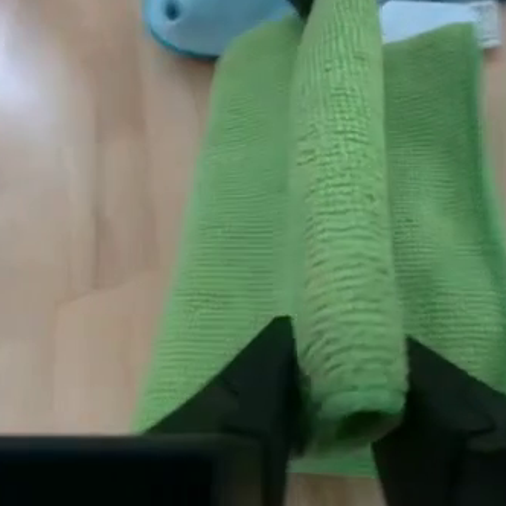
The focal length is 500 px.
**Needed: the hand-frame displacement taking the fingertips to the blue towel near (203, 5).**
45 mm left, 82 mm up, 165 mm forward.

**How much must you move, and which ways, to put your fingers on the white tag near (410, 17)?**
50 mm right, 76 mm up, 147 mm forward.

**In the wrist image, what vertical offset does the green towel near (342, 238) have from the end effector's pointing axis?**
27 mm up.

